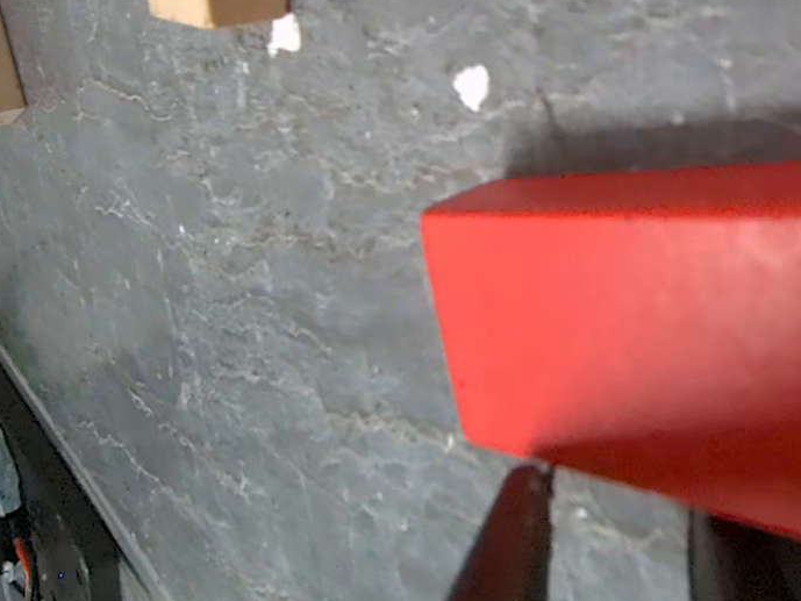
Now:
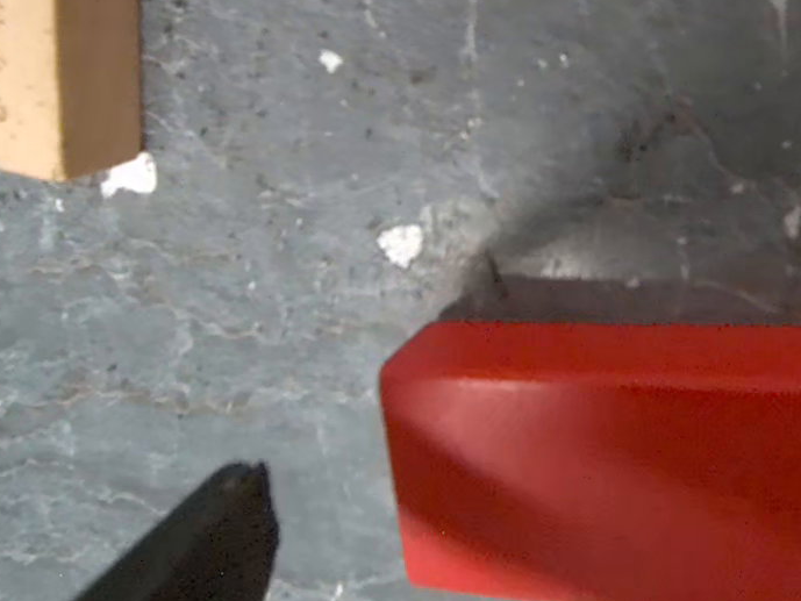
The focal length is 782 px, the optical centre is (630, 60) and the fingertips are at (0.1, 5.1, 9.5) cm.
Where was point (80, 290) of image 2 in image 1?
[263, 143]
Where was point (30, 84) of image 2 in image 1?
out of view
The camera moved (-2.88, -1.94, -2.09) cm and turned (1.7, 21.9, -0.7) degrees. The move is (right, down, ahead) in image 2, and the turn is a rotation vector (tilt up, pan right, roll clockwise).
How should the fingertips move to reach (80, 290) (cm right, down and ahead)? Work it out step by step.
In image 1: (263, 143)
Lens distortion: small
Without the rotation = (263, 143) rotated by (-1.7, -21.9, 0.7) degrees = (-215, 190)
Parallax in x = -215 - 80 = -295 px
Pixels from centre = -215 - 630 = -845 px
Depth = (focal length * move right - pixels from centre * move ahead) / parallax = (782 * (-2.88) - (-845) * (-2.09)) / (-295) = (-2252.16 - 1766.05) / (-295) = -4018.21 / (-295) = 13.6 cm
Right of the camera ~ -9.6 cm
Down from the camera ~ 3.7 cm
From the fingertips = (right, down, depth) - fingertips = (-9.6, 3.7, 13.6) - (0.1, 5.1, 9.5) = (-9.7, -1.4, 4.1) cm
Between the fingers? no
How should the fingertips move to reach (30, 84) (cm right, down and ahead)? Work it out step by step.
In image 1: out of view, so can't triangulate
Depth by eye ~ 11.5 cm
Right of the camera = (x - centre x) * depth / focal length = (30 - 630) * 11.5 / 782 = -8.8 cm
Down from the camera = (y - centre y) * depth / focal length = (84 - 60) * 11.5 / 782 = 0.4 cm
From the fingertips = (right, down, depth) - fingertips = (-8.8, 0.4, 11.5) - (0.1, 5.1, 9.5) = (-8.9, -4.7, 2.0) cm
Between the fingers? no
